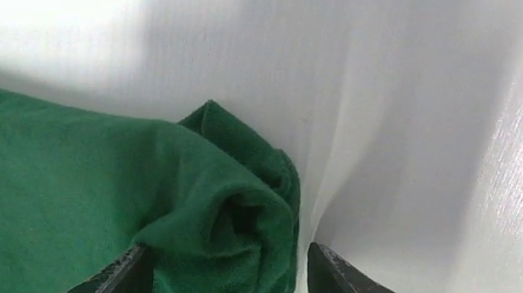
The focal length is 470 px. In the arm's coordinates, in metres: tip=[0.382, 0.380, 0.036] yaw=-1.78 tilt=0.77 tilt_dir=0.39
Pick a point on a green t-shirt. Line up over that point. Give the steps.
Green t-shirt: pixel (4, 199)
Going straight down, the gripper lands at: (227, 255)
Offset right in the image ≈ -0.101 m
Offset up in the image ≈ 0.007 m
Image right, in the arm's axes = (cos(yaw), sin(yaw)) = (cos(-1.78), sin(-1.78)) = (-0.208, -0.978)
Image up, in the arm's axes = (-sin(yaw), cos(yaw)) = (0.978, -0.208)
Move = offset right · image right + offset up · image up = -0.101 · (-0.208, -0.978) + 0.007 · (0.978, -0.208) = (0.028, 0.097) m
Goal = tip + move = (0.382, 0.380) + (0.028, 0.097) = (0.410, 0.477) m
Distance to move = √(0.028² + 0.097²) = 0.101 m
Lined up before the move (within 0.02 m)? 0.101 ≥ 0.02, so no
